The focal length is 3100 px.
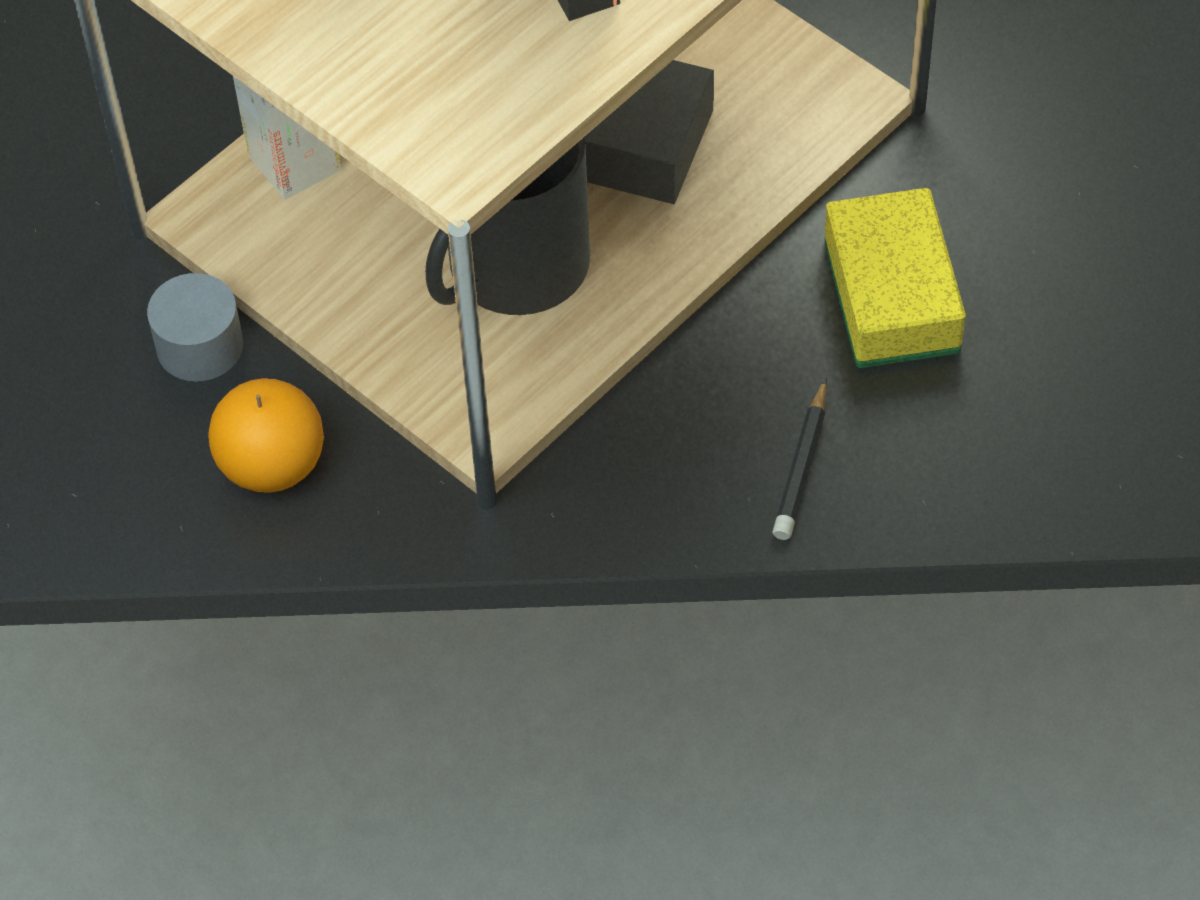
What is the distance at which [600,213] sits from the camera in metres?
1.906

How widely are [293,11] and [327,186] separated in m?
0.261

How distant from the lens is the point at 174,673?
2.775 metres

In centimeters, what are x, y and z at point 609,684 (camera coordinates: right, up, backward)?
(0.8, -20.8, -275.8)

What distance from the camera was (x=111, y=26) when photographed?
2016mm

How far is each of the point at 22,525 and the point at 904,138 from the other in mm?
596

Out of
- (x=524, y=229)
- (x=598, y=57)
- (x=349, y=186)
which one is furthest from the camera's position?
(x=349, y=186)

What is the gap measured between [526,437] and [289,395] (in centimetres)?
14.1

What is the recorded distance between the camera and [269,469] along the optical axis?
5.823 feet

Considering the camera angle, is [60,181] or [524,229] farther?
[60,181]

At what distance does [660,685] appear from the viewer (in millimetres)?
2756

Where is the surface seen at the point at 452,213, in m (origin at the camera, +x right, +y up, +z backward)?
(-0.076, 0.121, -1.595)

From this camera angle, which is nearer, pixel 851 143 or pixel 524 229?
pixel 524 229

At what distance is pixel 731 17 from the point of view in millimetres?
1990

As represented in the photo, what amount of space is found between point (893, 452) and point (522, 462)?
0.714 feet

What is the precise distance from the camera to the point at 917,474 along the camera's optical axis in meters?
1.812

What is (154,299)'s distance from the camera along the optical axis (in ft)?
6.062
